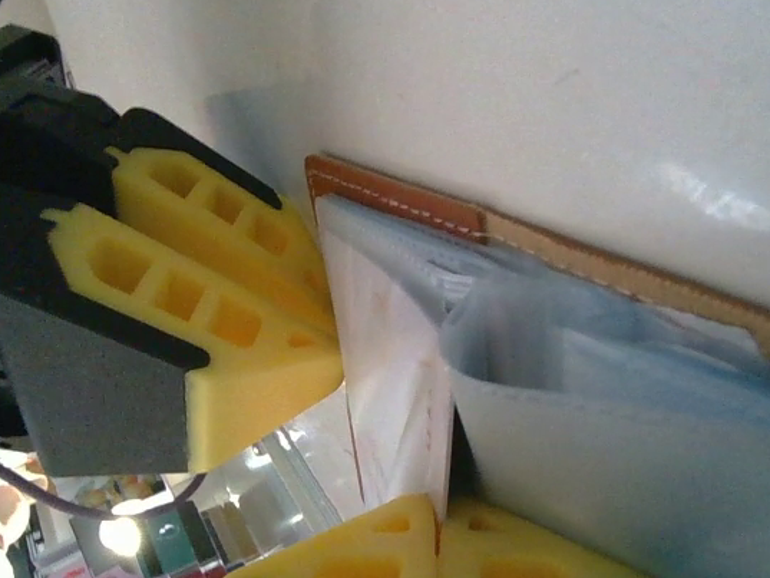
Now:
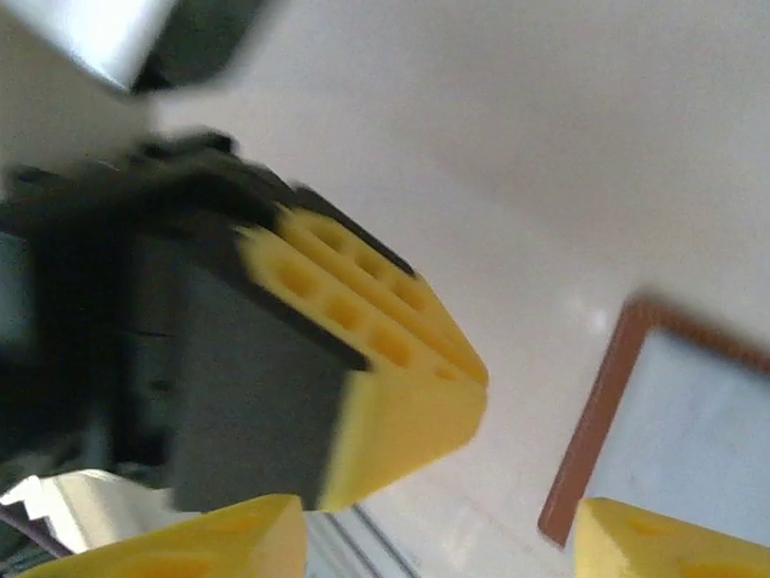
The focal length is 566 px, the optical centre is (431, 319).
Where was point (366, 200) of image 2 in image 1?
[173, 49]
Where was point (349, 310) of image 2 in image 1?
moved
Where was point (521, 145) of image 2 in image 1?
out of view
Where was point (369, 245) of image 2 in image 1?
moved
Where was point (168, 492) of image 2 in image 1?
moved
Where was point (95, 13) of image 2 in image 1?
out of view
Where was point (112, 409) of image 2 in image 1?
moved
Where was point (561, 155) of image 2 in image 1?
out of view
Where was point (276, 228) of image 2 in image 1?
moved
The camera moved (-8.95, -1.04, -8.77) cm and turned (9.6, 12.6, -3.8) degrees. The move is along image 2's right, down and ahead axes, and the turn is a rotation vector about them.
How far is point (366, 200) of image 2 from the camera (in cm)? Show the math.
Same point in image 1: (173, 49)
Lens distortion: small
With the camera's turn undone = (173, 49) rotated by (-9.6, -12.6, 3.8) degrees = (47, 110)
Disparity in x = 47 − 366 = -319 px
Pixels from centre = 47 − 431 = -384 px
Depth = (focal length × move right − pixels from centre × move ahead) ÷ disparity = (566 × (-8.95) − (-384) × (-8.77)) ÷ (-319) = (-5065.7 − 3367.68) ÷ (-319) = -8433.38 ÷ (-319) = 26.4 cm
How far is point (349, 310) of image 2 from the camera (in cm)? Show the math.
Same point in image 1: it moved, so can't triangulate
Depth by eye ≈ 11.5 cm
